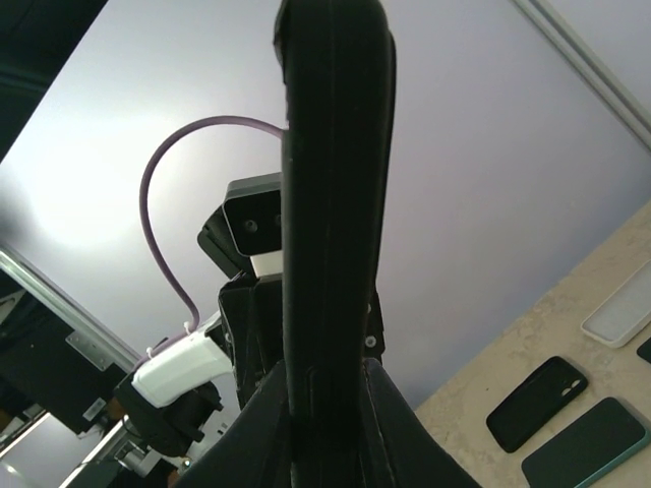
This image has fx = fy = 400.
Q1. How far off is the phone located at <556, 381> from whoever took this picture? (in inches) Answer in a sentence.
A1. The phone located at <556, 381> has a depth from the camera of 21.9 in.

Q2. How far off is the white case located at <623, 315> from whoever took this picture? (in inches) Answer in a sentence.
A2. The white case located at <623, 315> has a depth from the camera of 21.8 in.

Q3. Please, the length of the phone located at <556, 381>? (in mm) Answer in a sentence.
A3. At its longest, the phone located at <556, 381> measures roughly 150 mm.

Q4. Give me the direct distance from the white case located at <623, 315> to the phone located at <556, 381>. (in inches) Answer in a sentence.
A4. Between the white case located at <623, 315> and the phone located at <556, 381>, the distance is 5.2 in.

